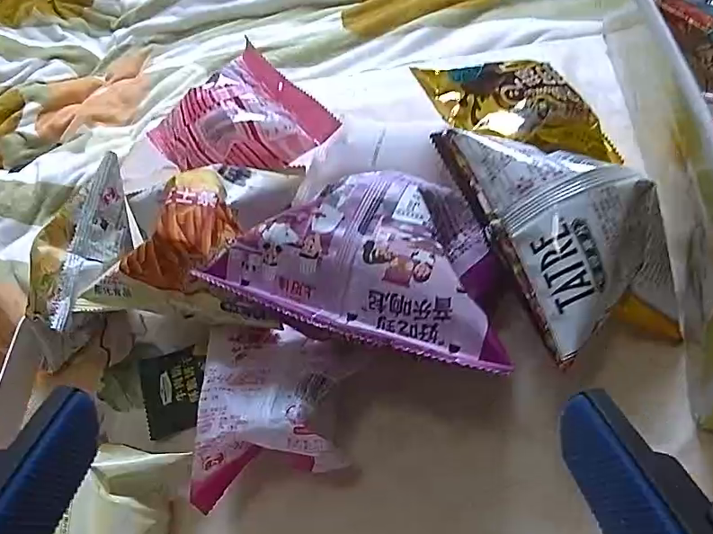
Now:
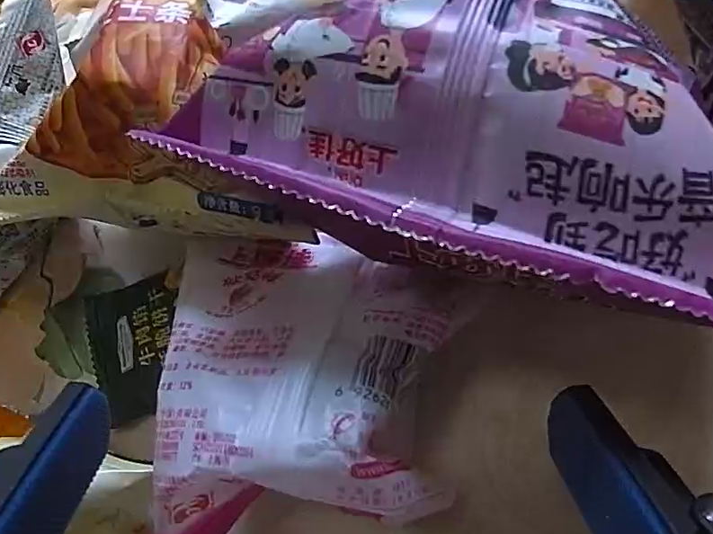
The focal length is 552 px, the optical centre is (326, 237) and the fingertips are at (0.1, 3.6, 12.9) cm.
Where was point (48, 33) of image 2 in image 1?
[118, 190]
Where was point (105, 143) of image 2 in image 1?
[169, 270]
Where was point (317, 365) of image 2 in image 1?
[279, 386]
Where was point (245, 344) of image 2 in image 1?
[244, 378]
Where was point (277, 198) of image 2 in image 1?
[261, 307]
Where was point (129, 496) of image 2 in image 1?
[172, 471]
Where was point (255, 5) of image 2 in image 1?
[251, 188]
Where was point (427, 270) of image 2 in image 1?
[337, 342]
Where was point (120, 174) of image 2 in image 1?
[177, 289]
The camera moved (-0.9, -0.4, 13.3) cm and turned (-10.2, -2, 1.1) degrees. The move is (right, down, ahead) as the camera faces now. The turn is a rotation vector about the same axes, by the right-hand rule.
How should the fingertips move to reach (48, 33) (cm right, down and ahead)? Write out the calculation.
Same point in image 1: (118, 190)
Lens distortion: too large to triangulate
Depth ~ 18.7 cm
Right of the camera ~ -11.0 cm
Down from the camera ~ -8.1 cm
From the fingertips = (right, down, depth) - fingertips = (-11.0, -8.1, 18.7) - (0.1, 3.6, 12.9) = (-11.1, -11.7, 5.8) cm
Between the fingers? no
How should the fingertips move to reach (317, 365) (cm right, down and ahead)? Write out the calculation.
Same point in image 1: (279, 386)
Lens distortion: small
Corrected for the turn = (279, 386) rotated by (10.2, 2, -1.1) degrees = (301, 285)
Disparity in y = 285 - 365 = -80 px
Pixels from centre = 285 - 237 = 48 px
Depth = (focal length * move down - pixels from centre * move ahead) / disparity = (552 * (-0.4) - 48 * 13.3) / (-80) = (-220.8 - 638.4) / (-80) = -859.2 / (-80) = 10.7 cm
Right of the camera = (x - centre x) * depth / focal length = (317 - 326) * 10.7 / 552 = -0.2 cm
Down from the camera = (y - centre y) * depth / focal length = (365 - 237) * 10.7 / 552 = 2.5 cm
From the fingertips = (right, down, depth) - fingertips = (-0.2, 2.5, 10.7) - (0.1, 3.6, 12.9) = (-0.3, -1.1, -2.2) cm
Between the fingers? maybe
